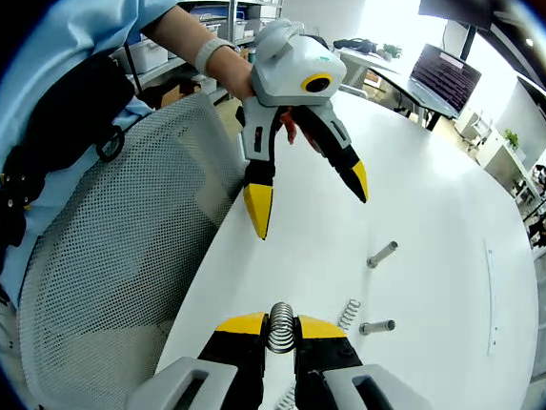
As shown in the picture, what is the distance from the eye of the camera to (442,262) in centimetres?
25.3

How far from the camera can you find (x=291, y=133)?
258 mm

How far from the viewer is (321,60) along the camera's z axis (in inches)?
4.93

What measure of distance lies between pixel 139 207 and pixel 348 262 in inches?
10.72

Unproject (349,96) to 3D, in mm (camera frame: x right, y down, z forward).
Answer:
(257, -375, 588)

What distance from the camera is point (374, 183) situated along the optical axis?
1.123 ft

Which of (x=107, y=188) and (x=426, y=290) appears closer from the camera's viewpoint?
(x=107, y=188)

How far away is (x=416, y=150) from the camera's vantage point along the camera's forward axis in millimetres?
447

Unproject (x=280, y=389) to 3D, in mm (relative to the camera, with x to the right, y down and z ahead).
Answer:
(7, 200, 152)

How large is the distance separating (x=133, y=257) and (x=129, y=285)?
3.5 centimetres

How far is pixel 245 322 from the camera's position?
0.086 meters

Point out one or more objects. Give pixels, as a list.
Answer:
- grey mesh chair (125, 261)

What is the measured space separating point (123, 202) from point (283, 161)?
261 millimetres

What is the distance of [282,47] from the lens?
0.126 meters

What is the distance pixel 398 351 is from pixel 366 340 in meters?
0.058

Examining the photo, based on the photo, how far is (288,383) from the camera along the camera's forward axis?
15.6 centimetres

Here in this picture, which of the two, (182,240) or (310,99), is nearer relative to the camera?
(310,99)
